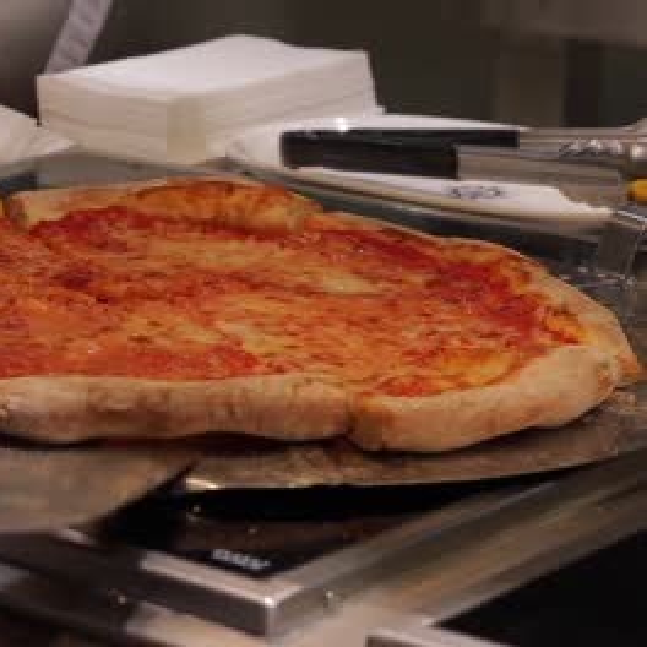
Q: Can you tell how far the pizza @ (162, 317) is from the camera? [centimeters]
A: 154.2
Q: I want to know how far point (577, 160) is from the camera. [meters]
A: 1.733
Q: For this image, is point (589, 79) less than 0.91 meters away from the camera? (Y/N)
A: N
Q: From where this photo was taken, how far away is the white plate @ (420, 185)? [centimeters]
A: 185.1
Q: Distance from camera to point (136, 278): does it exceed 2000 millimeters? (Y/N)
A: N
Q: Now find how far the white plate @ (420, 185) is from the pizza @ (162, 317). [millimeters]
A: 345
